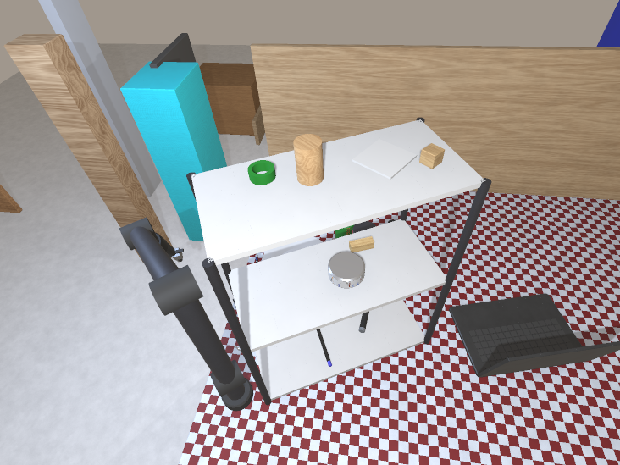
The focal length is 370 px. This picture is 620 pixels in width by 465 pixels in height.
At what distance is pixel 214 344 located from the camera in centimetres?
73.8

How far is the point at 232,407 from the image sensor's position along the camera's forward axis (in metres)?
0.938

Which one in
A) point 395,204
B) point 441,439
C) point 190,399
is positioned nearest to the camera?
point 395,204

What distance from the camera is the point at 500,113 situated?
1212mm

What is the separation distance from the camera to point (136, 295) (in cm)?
238.3

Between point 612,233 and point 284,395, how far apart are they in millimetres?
1255

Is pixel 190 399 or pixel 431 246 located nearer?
pixel 431 246

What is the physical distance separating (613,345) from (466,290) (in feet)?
1.319

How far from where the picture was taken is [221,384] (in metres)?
0.860

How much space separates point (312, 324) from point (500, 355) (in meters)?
0.581

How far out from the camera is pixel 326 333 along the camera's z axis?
107.8cm

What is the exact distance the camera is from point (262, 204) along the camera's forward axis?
0.610 metres

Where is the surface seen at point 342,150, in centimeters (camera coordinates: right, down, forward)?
(6.2, -15.6, 70.0)

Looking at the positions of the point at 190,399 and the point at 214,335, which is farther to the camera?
the point at 190,399

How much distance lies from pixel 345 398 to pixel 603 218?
45.49 inches

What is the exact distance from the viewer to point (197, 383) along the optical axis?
197.1cm

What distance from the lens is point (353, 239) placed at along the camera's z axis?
933 mm

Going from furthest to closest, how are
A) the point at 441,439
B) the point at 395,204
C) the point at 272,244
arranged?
the point at 441,439 → the point at 395,204 → the point at 272,244

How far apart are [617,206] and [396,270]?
1102mm

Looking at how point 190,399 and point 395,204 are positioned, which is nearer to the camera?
point 395,204

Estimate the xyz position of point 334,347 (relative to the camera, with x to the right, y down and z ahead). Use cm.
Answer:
(6.9, 32.8, 104.7)

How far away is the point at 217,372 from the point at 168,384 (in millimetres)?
1386

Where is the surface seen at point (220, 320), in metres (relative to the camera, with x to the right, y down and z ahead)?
(-0.533, 0.527, 2.218)
